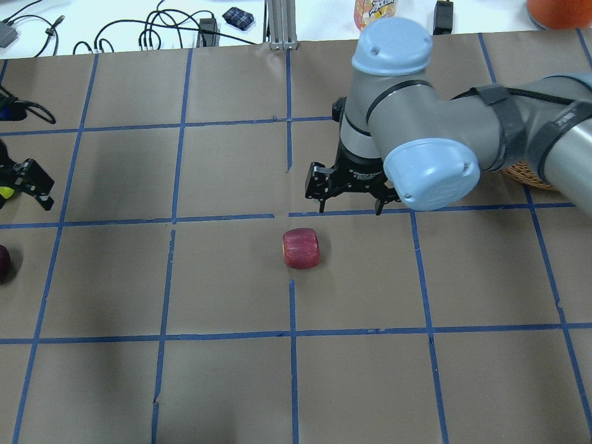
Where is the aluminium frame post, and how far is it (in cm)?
(280, 14), 97.3 cm
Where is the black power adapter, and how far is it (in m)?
(443, 11), 1.177 m
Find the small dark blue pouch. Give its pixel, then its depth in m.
(242, 20), 1.203 m
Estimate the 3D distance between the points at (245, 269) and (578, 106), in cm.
60.2
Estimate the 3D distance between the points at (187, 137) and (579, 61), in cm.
92.1
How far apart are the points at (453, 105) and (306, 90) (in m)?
0.643
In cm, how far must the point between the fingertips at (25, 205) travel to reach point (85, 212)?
17.3
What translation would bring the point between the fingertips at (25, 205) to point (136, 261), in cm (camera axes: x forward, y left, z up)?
12.3, -14.9, -10.9
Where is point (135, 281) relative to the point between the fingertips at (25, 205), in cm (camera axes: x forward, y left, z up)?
10.2, -15.5, -14.5
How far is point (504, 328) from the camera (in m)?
0.770
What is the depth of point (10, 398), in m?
0.767
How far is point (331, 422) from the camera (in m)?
0.716
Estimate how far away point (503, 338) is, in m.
0.766
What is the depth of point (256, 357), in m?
0.771
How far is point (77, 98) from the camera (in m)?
1.042
